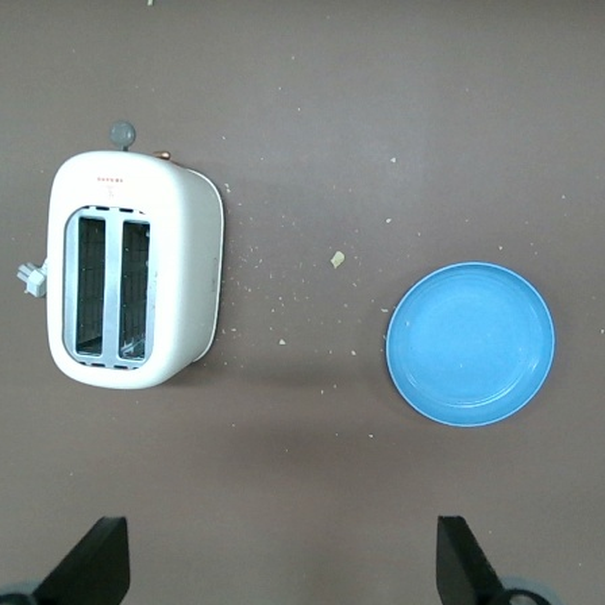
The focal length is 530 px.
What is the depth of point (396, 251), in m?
0.625
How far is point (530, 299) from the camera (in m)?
0.613
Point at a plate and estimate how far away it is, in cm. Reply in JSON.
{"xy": [470, 330], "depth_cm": 63.2}
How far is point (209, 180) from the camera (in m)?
0.620
